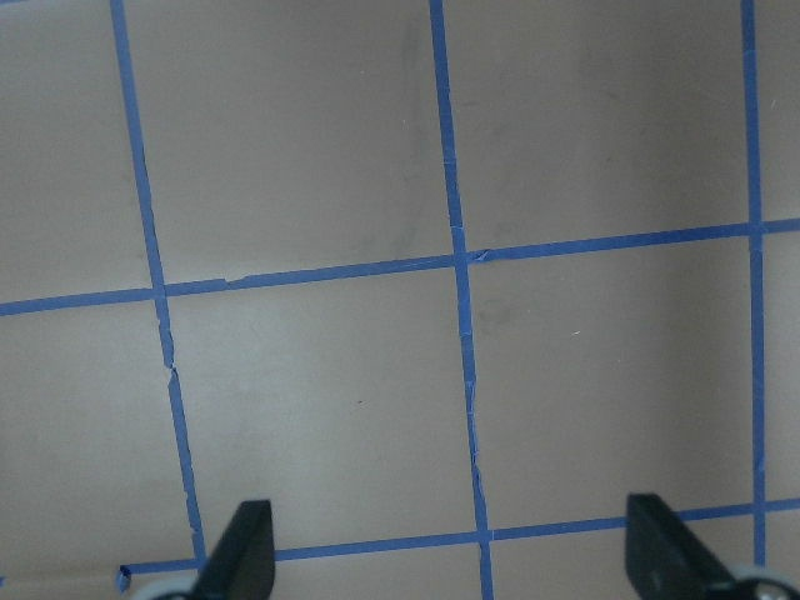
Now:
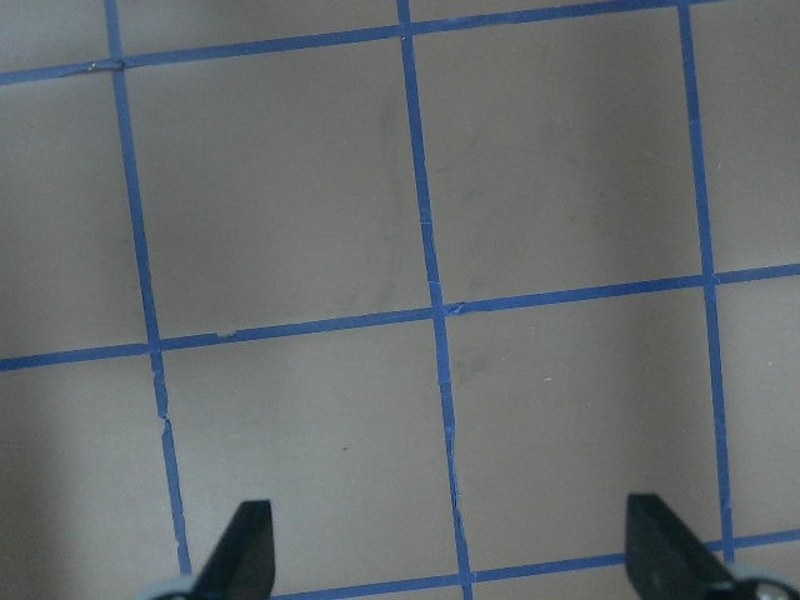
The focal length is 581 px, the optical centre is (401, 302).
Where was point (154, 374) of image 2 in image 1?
[159, 321]
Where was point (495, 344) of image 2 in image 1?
[521, 295]
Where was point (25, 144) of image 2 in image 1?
[17, 71]
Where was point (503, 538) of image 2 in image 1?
[523, 496]
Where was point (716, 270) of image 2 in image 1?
[764, 218]
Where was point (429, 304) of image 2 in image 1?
[451, 251]
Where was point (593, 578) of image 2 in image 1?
[615, 539]
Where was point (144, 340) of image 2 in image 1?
[148, 285]
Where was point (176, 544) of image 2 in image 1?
[185, 495]
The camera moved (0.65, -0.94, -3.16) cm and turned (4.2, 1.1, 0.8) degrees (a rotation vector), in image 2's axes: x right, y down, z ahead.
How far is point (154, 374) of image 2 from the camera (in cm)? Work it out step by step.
In image 1: (159, 321)
Lens distortion: small
Without the rotation = (159, 321) rotated by (-4.2, -1.1, -0.8) degrees = (145, 368)
Parallax in x = 145 - 154 = -9 px, too small to triangulate
Depth: about 49.7 cm
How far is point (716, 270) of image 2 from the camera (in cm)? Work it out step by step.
In image 1: (764, 218)
Lens distortion: small
Without the rotation = (764, 218) rotated by (-4.2, -1.1, -0.8) degrees = (745, 257)
Parallax in x = 745 - 716 = 29 px
Pixels from centre = 745 - 401 = 344 px
Depth = (focal length * move right - pixels from centre * move ahead) / parallax = (581 * 0.65 - 344 * (-3.16)) / 29 = (377.65 - (-1087.04)) / 29 = 1464.69 / 29 = 50.5 cm
